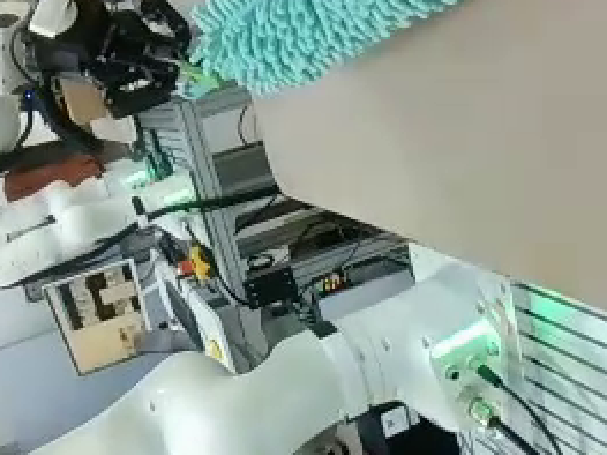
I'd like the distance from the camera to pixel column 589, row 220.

48.6 cm

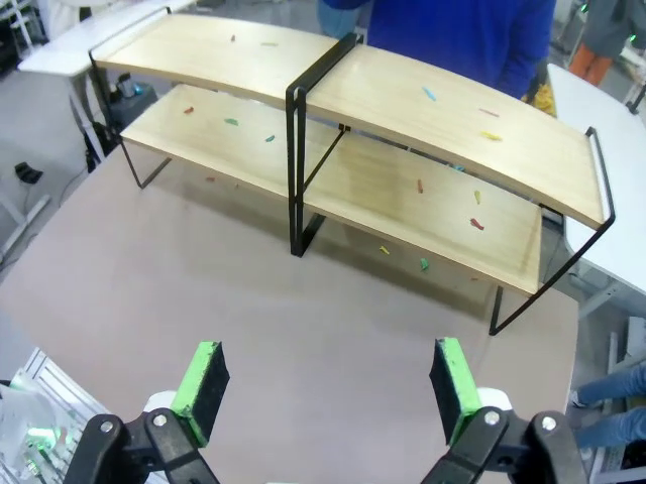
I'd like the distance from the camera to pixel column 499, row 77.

79.3 cm

